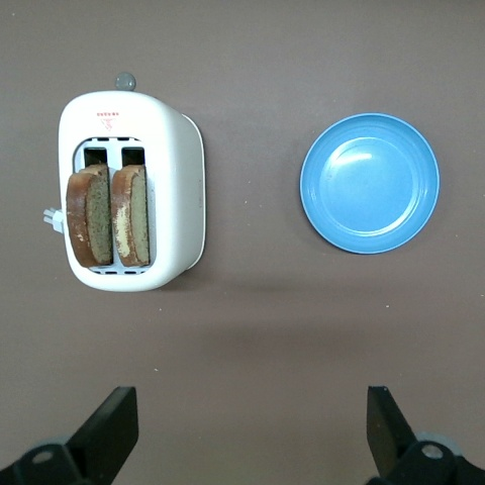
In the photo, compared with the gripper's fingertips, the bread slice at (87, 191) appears higher.
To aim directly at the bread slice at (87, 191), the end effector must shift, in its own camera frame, up.
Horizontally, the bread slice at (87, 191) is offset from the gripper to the left.
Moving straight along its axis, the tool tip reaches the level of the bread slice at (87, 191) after 22.3 centimeters.
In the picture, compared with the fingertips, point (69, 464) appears lower.
